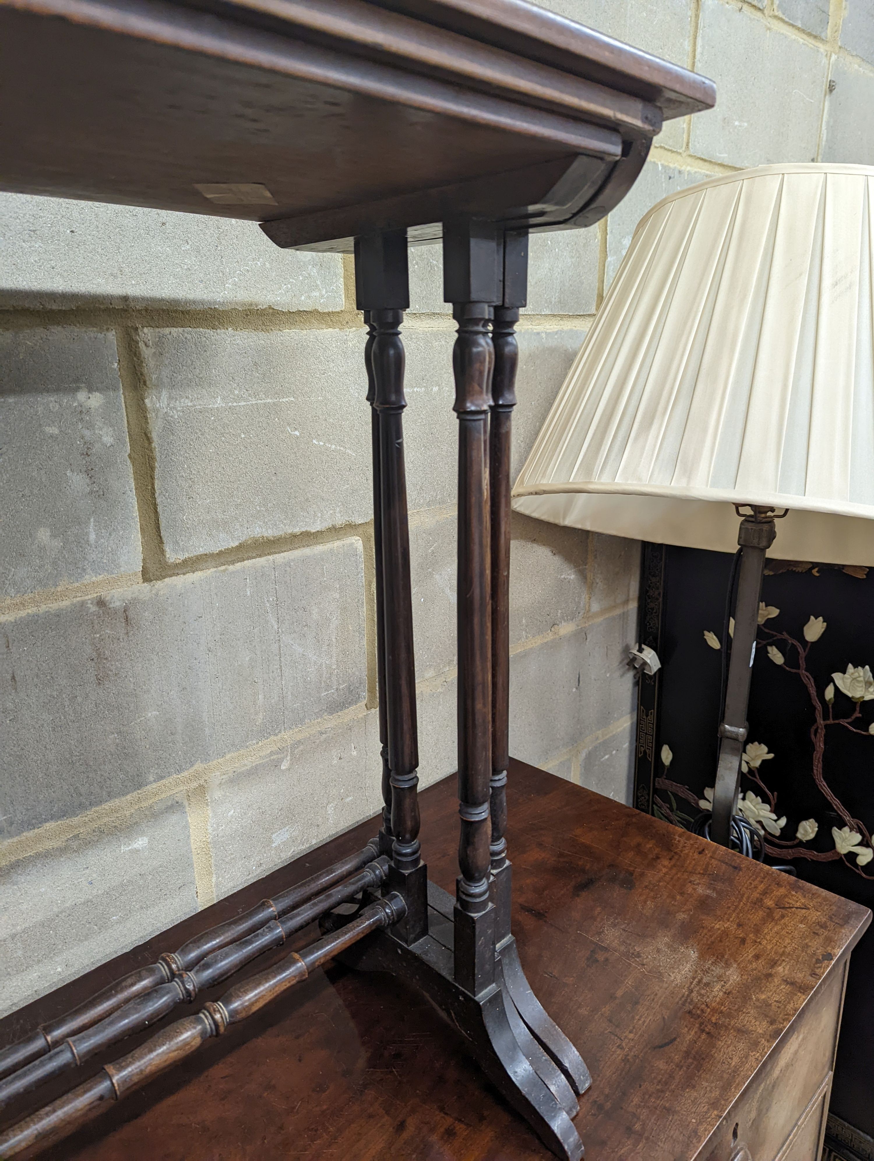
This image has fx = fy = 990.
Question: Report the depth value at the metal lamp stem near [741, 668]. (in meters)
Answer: 1.050 meters

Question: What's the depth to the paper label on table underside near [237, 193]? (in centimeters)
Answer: 60.8 centimeters

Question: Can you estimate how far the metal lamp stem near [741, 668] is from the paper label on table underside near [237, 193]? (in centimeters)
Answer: 70.8 centimeters

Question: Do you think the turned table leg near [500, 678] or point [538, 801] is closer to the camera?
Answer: the turned table leg near [500, 678]

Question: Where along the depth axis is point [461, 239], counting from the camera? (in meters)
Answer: 0.626 meters

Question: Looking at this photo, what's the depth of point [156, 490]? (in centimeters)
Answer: 83.0 centimeters

